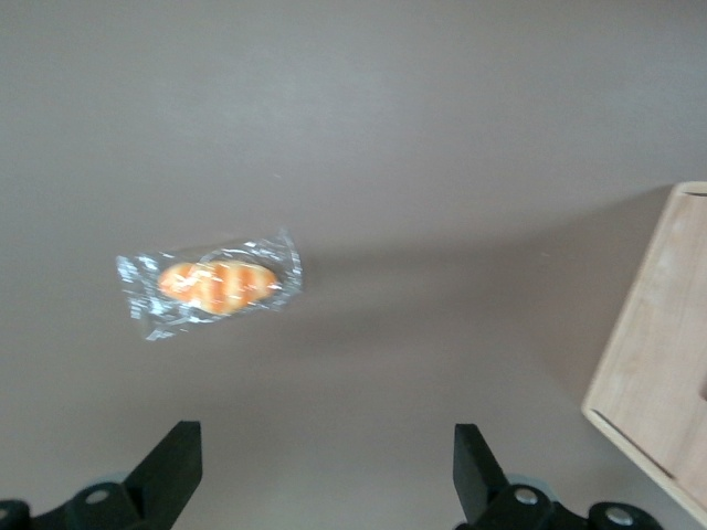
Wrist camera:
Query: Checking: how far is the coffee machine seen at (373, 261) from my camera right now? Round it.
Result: Not in the image
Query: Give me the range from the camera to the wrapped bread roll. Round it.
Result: 48 centimetres
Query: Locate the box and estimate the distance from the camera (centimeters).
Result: (658, 354), 51 centimetres
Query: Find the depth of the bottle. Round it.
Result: Not found
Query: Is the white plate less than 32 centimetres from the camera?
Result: Not visible
